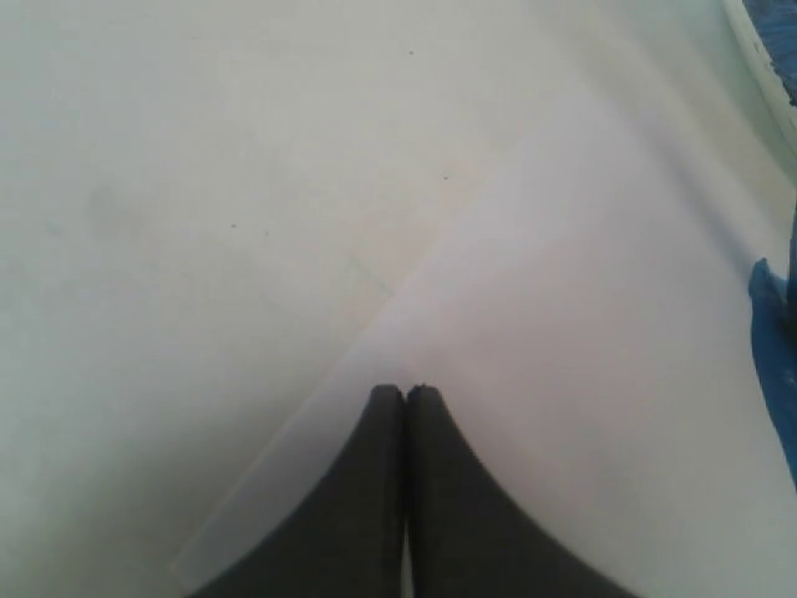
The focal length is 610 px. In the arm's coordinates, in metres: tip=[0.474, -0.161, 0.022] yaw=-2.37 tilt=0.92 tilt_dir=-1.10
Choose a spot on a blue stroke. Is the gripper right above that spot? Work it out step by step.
Blue stroke: at (773, 325)
Going straight down, the gripper lands at: (402, 435)
Offset right in the picture ≈ 0.117 m
Offset up in the picture ≈ 0.044 m
Picture right, in the arm's axes = (cos(yaw), sin(yaw)) = (cos(-2.37), sin(-2.37)) = (-0.717, -0.697)
Picture up, in the arm's axes = (-sin(yaw), cos(yaw)) = (0.697, -0.717)
Move = offset right × picture right + offset up × picture up = 0.117 × (-0.717, -0.697) + 0.044 × (0.697, -0.717) = (-0.053, -0.113) m
Goal = tip + move = (0.474, -0.161) + (-0.053, -0.113) = (0.421, -0.274) m
Length of the move = √((-0.053)² + (-0.113)²) = 0.125 m
Lined up (within 0.02 m)? 0.125 ≥ 0.02, so no
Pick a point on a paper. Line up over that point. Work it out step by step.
Paper: at (599, 373)
Going straight down, the gripper lands at: (402, 435)
Offset right in the picture ≈ 0.050 m
Offset up in the picture ≈ 0.020 m
Picture right, in the arm's axes = (cos(yaw), sin(yaw)) = (cos(-2.37), sin(-2.37)) = (-0.717, -0.697)
Picture up, in the arm's axes = (-sin(yaw), cos(yaw)) = (0.697, -0.717)
Move = offset right × picture right + offset up × picture up = 0.050 × (-0.717, -0.697) + 0.020 × (0.697, -0.717) = (-0.022, -0.049) m
Goal = tip + move = (0.474, -0.161) + (-0.022, -0.049) = (0.452, -0.210) m
Length of the move = √((-0.022)² + (-0.049)²) = 0.054 m
Lined up before the move (within 0.02 m)? 0.054 ≥ 0.02, so no
